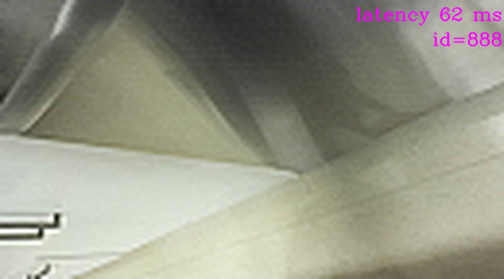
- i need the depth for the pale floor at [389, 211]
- roughly 804 mm
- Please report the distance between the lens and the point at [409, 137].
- roughly 803 mm
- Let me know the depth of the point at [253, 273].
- roughly 1049 mm
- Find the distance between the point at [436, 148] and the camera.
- roughly 763 mm
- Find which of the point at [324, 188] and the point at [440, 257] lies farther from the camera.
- the point at [324, 188]
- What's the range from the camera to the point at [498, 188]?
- roughly 681 mm
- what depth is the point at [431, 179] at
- roughly 757 mm
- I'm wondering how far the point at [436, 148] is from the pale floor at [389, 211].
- roughly 171 mm
